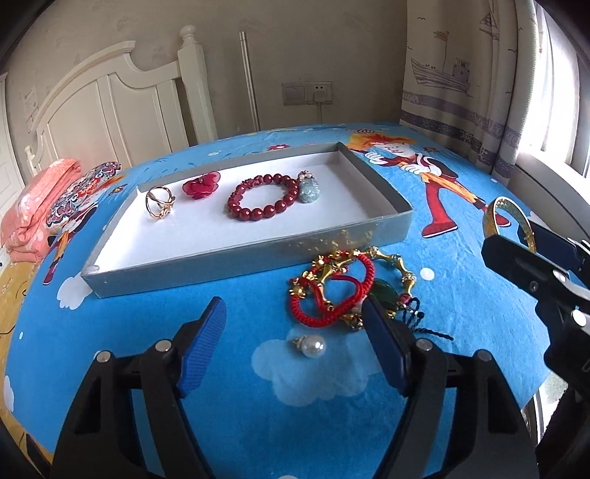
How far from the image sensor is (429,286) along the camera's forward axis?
5.60 inches

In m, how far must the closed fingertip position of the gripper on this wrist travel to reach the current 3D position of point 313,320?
0.016

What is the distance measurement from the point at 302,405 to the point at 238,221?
167 mm

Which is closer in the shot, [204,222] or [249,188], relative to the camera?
[204,222]

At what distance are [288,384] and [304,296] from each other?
59 mm

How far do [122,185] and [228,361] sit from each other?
41.7cm

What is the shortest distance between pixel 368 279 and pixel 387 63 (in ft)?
2.734

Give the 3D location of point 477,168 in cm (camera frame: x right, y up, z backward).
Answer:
(32.8, 13.2, -29.2)

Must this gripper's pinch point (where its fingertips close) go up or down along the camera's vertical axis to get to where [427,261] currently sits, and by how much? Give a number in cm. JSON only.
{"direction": "up", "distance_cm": 2.0}

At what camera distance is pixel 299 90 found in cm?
66.4

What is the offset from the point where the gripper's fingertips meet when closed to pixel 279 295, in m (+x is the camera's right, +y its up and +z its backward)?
(-0.010, -0.001, -0.021)

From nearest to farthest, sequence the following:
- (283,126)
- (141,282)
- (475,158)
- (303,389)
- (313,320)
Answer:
(303,389), (313,320), (141,282), (475,158), (283,126)

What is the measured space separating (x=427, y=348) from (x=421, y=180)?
9.99 inches

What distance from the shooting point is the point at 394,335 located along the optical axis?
0.077 metres

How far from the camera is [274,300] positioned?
0.488 ft

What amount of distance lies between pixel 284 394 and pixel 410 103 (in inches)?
26.07

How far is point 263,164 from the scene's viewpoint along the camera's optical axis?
0.277 m

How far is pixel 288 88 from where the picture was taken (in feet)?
2.166

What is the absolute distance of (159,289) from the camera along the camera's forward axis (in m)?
0.158

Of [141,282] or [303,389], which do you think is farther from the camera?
[141,282]

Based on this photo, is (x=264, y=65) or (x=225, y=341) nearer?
(x=225, y=341)

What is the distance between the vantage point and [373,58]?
1.840ft

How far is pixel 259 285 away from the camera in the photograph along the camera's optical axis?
16.0 centimetres

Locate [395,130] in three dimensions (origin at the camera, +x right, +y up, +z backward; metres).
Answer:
(0.237, 0.264, -0.451)

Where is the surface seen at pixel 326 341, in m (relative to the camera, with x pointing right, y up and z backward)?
(0.019, -0.058, -0.124)

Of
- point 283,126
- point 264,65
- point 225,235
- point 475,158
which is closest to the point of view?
point 225,235

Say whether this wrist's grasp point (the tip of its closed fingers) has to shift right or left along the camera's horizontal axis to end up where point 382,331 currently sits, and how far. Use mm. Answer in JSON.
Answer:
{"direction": "right", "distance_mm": 37}
